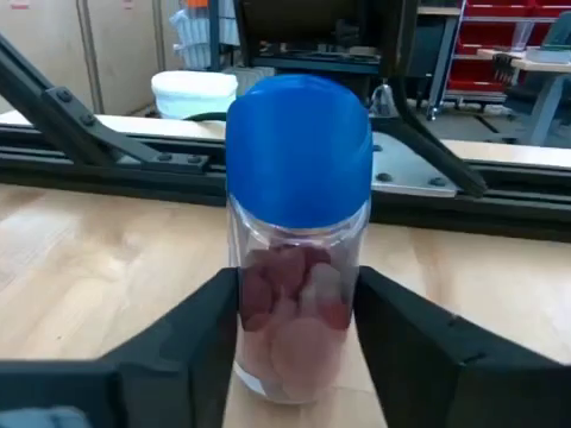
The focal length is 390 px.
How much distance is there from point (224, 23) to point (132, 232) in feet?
6.99

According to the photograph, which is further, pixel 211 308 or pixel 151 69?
pixel 151 69

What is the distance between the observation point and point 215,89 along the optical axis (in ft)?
5.83

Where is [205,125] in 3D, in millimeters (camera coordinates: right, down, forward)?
(-81, -88, 379)

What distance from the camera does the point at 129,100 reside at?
2.99 m

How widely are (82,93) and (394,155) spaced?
2.66 metres

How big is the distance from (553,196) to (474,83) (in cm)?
390.4

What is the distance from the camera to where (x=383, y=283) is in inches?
3.71

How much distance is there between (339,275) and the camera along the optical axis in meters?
0.10

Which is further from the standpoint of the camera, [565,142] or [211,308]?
[565,142]

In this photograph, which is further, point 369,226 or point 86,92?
point 86,92

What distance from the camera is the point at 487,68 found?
3.54 m

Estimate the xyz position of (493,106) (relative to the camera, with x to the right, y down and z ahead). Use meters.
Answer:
(1.877, -0.979, 3.633)

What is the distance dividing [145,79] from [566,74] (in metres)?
2.85

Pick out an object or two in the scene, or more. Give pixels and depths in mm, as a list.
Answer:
- blue cap (299,161): 82 mm

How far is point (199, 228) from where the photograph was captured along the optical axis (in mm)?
214

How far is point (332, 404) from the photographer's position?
123 millimetres

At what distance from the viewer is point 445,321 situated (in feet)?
0.24
